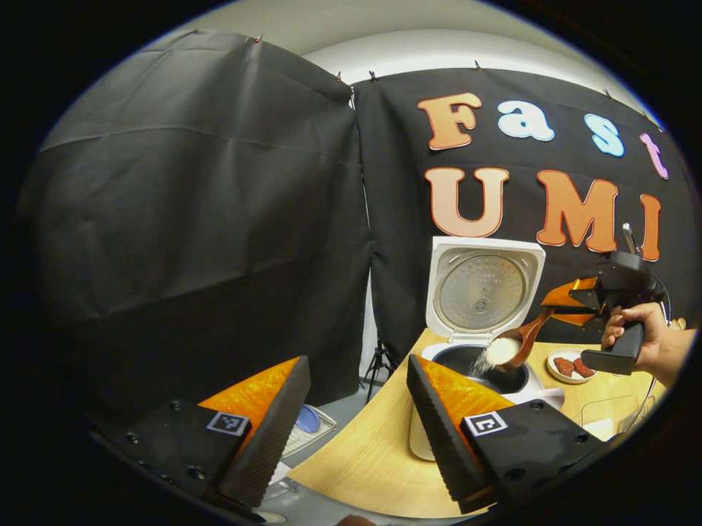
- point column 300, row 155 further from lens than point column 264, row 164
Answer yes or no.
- Yes
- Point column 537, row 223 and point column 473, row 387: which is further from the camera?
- Point column 537, row 223
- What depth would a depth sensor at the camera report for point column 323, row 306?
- 86.5 cm
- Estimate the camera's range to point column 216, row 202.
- 48.0 cm
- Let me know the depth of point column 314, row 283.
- 81.4 cm
